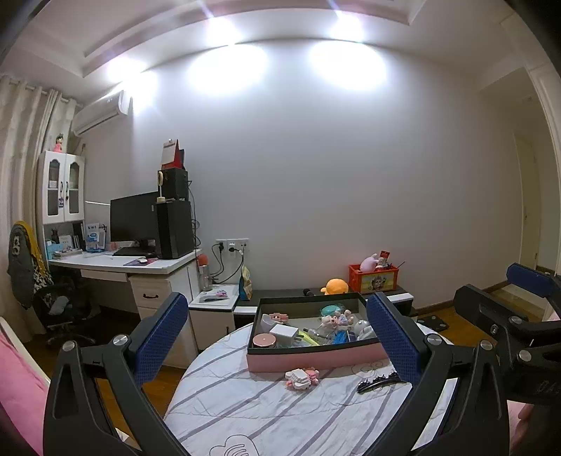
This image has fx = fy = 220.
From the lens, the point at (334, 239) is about 152.4 cm away.
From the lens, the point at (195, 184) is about 152.4 cm away.
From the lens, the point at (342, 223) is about 151.2 cm away.
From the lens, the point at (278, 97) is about 143.6 cm away.
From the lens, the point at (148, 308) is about 106.5 cm away.
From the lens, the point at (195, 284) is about 138.3 cm away.
